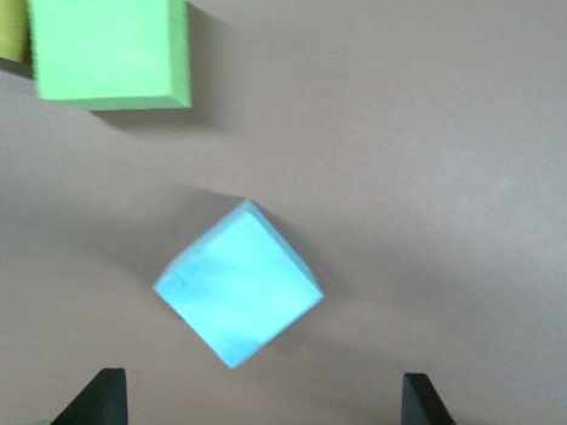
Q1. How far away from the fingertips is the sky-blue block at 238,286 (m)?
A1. 0.080

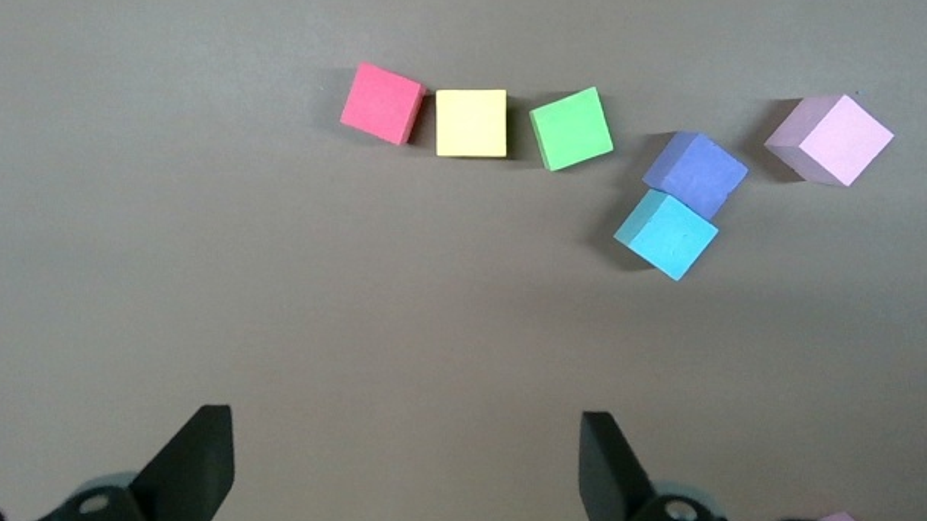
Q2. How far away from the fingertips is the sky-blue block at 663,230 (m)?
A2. 0.443

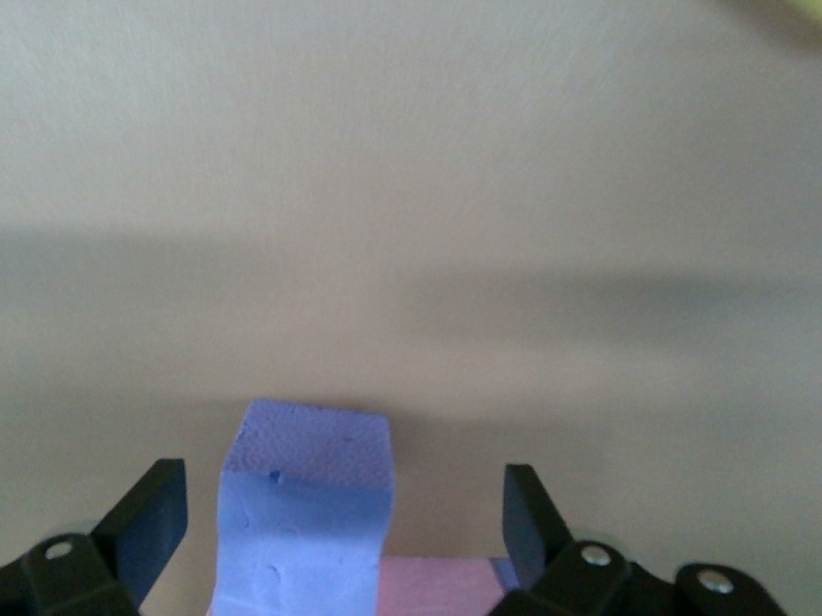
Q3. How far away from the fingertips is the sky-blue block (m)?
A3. 0.022

